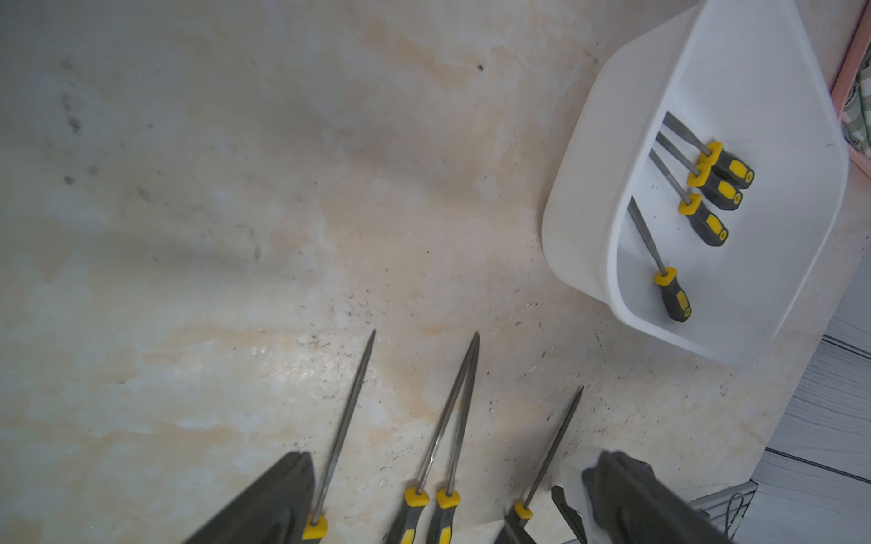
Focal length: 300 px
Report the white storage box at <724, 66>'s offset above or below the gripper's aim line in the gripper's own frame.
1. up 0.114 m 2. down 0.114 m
1
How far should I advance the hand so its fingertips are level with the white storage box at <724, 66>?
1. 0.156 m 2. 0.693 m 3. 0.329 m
1
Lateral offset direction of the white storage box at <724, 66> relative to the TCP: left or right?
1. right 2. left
1
